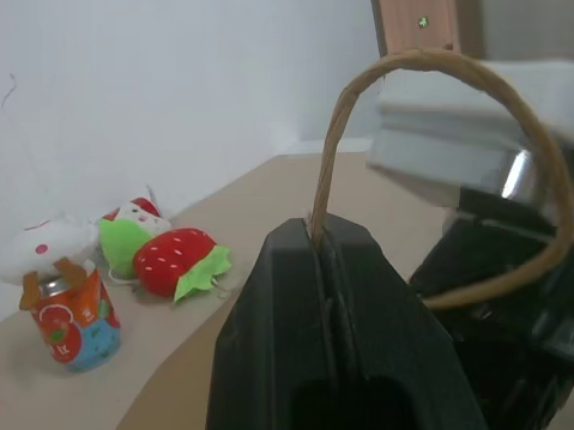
What's the length of the vector from the surface at x=176, y=145 to the surface at x=122, y=347, in cm? A rough figure will do.
=> around 37 centimeters
How much extra distance from the camera does the surface at x=176, y=145 have compared with the surface at x=10, y=349, in cm? A rough figure will do.
=> around 25 centimeters
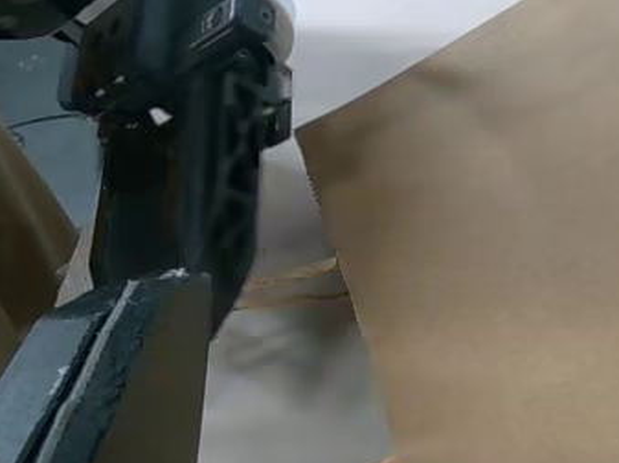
What's the length of the vector from the surface at x=491, y=116 to the surface at x=351, y=179, in cm? A rough figure will do.
=> around 5 centimeters
